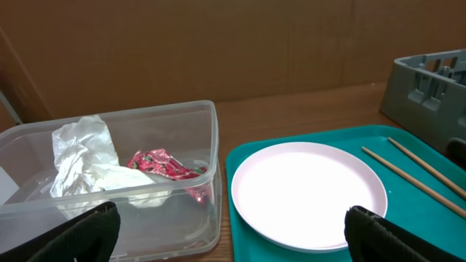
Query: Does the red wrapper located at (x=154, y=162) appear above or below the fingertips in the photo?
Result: Above
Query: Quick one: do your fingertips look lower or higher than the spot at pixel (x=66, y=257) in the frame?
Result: Higher
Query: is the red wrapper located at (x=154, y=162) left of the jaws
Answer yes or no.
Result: Yes
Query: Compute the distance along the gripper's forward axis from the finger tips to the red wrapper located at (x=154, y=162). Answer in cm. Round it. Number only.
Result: 22
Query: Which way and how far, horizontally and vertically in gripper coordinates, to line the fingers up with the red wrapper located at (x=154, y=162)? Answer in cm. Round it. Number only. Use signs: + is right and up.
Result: [-12, -12]
